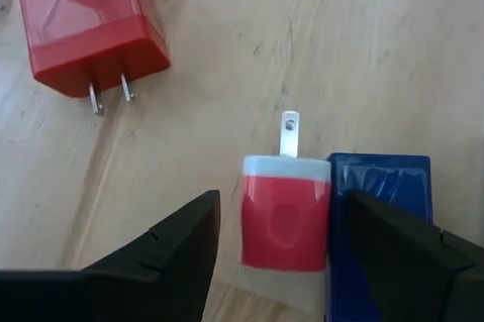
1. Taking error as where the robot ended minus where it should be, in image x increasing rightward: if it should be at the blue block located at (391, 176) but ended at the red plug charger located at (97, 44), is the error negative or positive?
negative
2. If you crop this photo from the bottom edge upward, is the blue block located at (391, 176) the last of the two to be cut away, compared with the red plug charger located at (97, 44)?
no
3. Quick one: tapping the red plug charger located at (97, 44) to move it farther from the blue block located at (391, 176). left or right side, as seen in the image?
right
